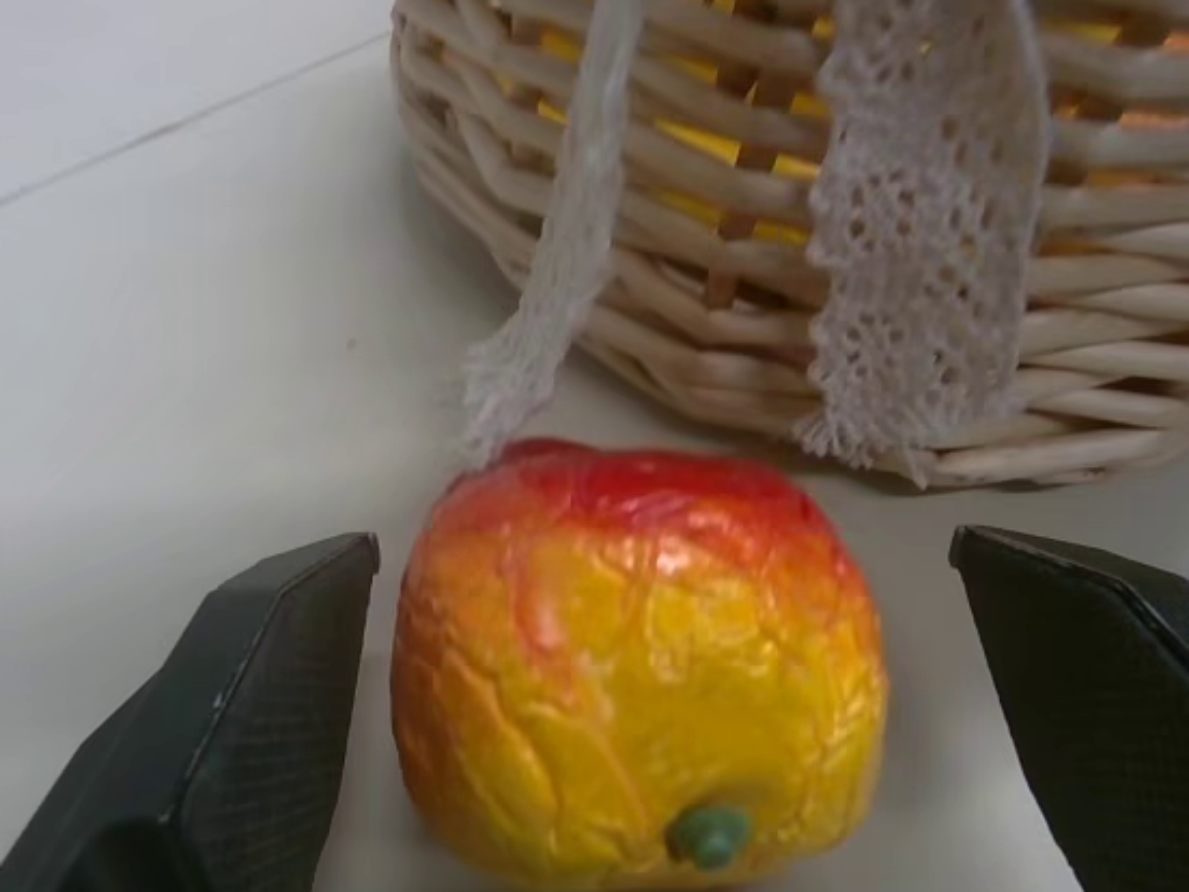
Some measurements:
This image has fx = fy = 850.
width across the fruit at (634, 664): 0.048 meters.
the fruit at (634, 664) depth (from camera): 0.073 meters.
